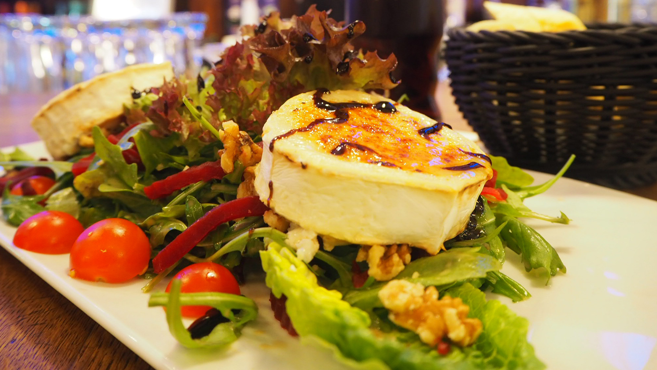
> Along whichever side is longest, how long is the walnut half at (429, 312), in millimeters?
29 millimeters
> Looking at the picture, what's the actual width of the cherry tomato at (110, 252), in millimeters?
28 millimeters
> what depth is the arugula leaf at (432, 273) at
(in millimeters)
210 millimeters
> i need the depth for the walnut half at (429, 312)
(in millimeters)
188 millimeters
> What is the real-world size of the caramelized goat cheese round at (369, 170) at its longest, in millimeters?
67 millimeters
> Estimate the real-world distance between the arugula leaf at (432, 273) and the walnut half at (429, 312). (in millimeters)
24 millimeters
